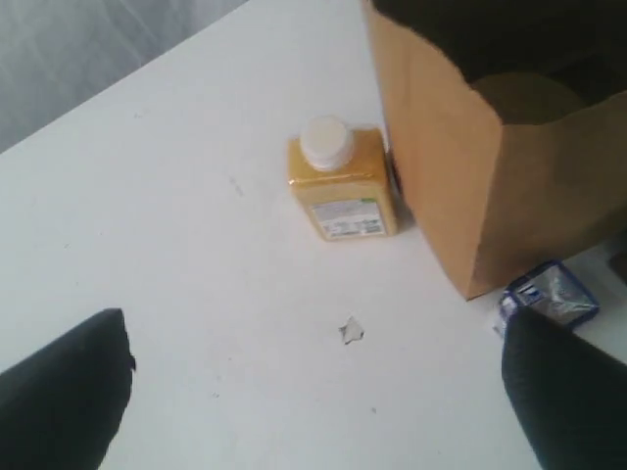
| distance, fingertips to the small pale scrap at (x=350, y=332) | 34 centimetres |
| the yellow-grain bottle at (x=338, y=181) forward separation from the fingertips along the approach axis | 26 centimetres |
